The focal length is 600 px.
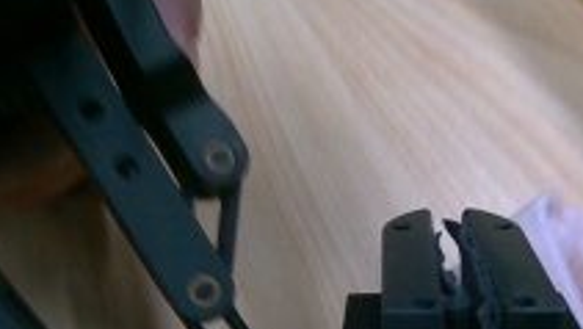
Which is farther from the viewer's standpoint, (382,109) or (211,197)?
(382,109)

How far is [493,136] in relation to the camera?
186 mm

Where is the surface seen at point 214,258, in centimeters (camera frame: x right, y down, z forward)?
(-1.1, 1.5, 9.5)

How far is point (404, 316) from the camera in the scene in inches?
2.72

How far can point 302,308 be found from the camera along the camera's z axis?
0.155 metres

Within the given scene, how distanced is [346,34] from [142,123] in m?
0.141

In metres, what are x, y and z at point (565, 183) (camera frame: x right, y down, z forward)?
(0.082, 0.005, 0.170)

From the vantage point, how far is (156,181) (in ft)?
0.308

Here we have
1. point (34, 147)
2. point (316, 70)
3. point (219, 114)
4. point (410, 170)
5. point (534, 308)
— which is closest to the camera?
point (534, 308)

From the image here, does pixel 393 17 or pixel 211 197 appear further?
pixel 393 17

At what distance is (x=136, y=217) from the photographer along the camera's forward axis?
0.093 m

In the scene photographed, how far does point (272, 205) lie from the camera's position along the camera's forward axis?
7.05 inches

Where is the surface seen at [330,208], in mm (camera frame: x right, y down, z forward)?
(12, 13, 176)

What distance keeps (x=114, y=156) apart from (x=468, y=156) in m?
0.120

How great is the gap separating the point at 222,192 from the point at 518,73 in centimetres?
14.3

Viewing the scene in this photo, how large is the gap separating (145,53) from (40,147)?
0.136 feet

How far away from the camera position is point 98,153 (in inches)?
3.64

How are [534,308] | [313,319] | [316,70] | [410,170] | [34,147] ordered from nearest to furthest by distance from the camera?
[534,308] < [34,147] < [313,319] < [410,170] < [316,70]

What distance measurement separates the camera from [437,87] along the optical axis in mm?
204

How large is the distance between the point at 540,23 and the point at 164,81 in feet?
0.566

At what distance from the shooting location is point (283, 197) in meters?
0.181

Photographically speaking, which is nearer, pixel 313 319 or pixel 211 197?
pixel 211 197

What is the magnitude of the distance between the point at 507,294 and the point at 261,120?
0.460 ft
